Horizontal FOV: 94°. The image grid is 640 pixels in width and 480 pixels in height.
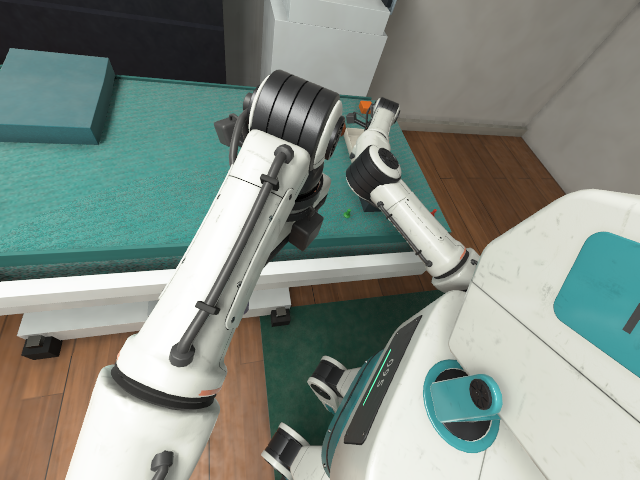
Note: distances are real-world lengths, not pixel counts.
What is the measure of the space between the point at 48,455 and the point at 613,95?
4.077m

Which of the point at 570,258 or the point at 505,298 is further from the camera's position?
the point at 505,298

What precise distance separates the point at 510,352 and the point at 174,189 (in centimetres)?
85.3

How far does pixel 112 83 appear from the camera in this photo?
100.3 cm

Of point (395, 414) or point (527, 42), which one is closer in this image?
point (395, 414)

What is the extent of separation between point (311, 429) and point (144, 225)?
111.6 cm

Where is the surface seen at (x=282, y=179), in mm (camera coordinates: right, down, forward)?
(-25, -40, 200)

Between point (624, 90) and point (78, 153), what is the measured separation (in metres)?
3.490

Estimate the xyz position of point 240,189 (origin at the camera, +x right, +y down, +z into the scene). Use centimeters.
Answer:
(-5.1, -3.2, 19.3)

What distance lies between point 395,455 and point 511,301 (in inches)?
8.24

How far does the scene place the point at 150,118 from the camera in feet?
3.191

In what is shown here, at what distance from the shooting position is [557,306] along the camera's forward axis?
22.7 centimetres

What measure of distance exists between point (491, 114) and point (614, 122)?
2.928ft

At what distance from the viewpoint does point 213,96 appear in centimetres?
109.9

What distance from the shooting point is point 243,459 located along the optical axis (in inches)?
48.69

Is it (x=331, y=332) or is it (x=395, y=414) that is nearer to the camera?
(x=395, y=414)

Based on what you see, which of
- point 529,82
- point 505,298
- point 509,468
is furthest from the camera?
point 529,82

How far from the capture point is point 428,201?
1.039 meters

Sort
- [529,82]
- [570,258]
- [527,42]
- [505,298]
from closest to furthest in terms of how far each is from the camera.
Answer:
[570,258] < [505,298] < [527,42] < [529,82]

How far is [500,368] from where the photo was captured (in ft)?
0.902

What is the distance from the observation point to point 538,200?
261.6 centimetres

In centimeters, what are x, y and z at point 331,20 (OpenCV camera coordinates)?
(5.3, -100.9, 137.9)

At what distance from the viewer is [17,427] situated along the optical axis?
114.5 cm
